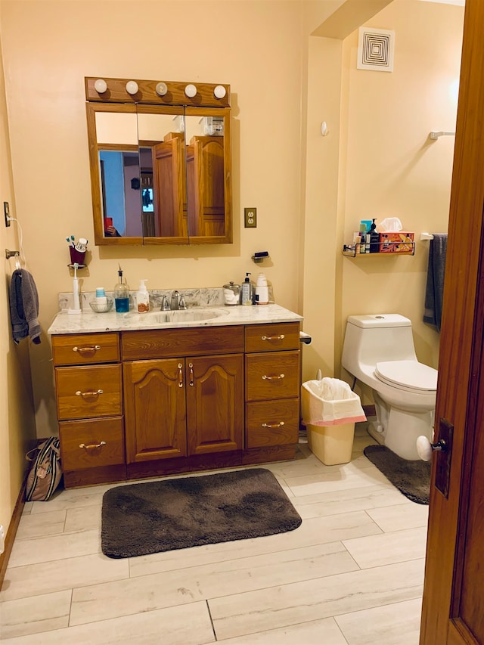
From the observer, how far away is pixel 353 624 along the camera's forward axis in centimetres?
174

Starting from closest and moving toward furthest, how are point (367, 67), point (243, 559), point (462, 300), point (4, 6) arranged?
point (462, 300), point (243, 559), point (4, 6), point (367, 67)

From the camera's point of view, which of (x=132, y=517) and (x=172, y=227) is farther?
(x=172, y=227)

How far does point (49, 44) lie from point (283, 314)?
1.89m

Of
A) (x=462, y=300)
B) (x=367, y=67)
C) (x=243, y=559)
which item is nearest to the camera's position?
(x=462, y=300)

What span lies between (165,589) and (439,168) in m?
2.91

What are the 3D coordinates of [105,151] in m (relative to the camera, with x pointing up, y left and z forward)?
(0.92, 0.74, 2.71)

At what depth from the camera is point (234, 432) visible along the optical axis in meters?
2.73

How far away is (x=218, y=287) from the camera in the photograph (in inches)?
121

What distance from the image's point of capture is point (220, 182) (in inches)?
114

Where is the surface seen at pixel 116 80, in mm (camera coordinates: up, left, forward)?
(1279, 666, 2646)

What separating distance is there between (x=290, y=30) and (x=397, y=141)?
93 centimetres

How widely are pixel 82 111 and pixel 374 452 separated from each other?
2.54 metres

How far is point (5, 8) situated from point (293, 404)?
2554mm

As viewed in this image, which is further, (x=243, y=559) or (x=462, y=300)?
(x=243, y=559)

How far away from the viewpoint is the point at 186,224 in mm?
2865

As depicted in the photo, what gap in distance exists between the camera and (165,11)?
274 centimetres

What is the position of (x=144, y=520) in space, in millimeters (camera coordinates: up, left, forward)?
(-911, 447, 2301)

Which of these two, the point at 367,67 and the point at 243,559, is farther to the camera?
the point at 367,67

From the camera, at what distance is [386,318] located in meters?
3.25

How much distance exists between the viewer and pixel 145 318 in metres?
2.77

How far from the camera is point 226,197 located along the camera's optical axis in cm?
291

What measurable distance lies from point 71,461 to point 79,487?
0.18 meters
